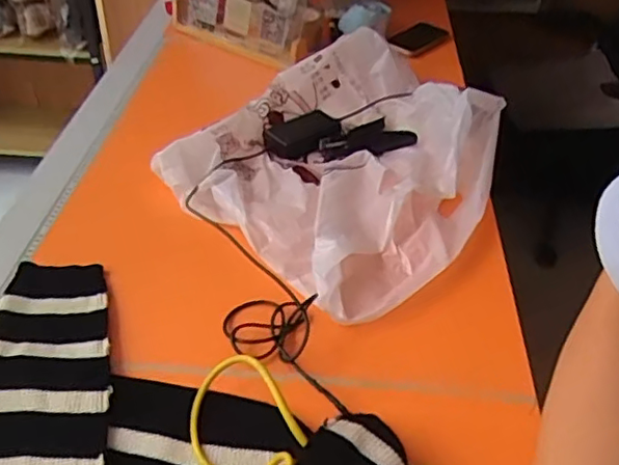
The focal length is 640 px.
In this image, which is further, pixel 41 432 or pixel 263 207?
pixel 263 207

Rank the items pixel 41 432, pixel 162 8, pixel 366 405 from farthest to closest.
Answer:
pixel 162 8, pixel 366 405, pixel 41 432

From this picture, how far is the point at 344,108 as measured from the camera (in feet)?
3.577

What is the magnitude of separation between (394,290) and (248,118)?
0.384 metres

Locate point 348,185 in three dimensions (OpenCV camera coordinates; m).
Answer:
(0.054, -0.065, 0.885)

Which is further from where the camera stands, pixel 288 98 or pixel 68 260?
pixel 288 98

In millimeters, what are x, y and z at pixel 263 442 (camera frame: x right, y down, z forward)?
(-43, 194, 591)

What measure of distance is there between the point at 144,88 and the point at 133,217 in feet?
0.905

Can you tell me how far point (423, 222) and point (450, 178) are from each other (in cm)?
10.3

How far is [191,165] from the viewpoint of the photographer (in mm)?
881

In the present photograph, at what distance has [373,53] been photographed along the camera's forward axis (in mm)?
1122

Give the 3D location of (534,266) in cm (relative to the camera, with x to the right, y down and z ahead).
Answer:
(68.4, 10.3, 194.8)

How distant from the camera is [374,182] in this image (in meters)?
0.899

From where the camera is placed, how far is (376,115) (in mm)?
1067

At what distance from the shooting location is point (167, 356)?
67.0 cm

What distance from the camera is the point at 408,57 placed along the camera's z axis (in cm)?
128.6

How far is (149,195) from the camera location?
2.952 ft

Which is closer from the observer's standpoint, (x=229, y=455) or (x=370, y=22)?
(x=229, y=455)

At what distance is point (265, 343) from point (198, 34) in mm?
789

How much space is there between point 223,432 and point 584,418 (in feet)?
1.065

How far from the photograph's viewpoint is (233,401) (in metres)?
0.632

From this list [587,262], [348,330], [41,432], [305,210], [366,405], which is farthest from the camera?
[587,262]

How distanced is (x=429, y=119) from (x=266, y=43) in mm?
355
